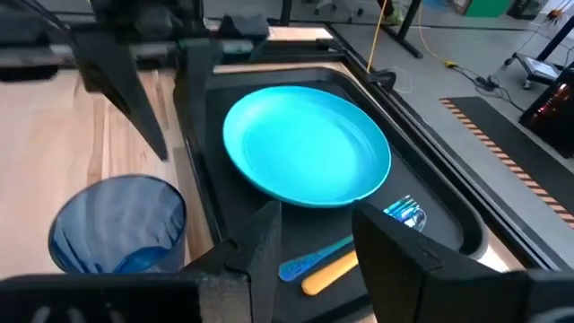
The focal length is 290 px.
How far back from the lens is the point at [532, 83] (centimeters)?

Approx. 293.4 centimeters.

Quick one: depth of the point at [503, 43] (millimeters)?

Approx. 3669 millimeters.

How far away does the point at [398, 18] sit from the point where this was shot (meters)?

Approx. 3.264 meters.

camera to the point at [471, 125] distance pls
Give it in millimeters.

Approx. 2224 millimeters.

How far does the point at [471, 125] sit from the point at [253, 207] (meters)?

Approx. 2.363 meters.

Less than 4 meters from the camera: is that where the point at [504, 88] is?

Yes.

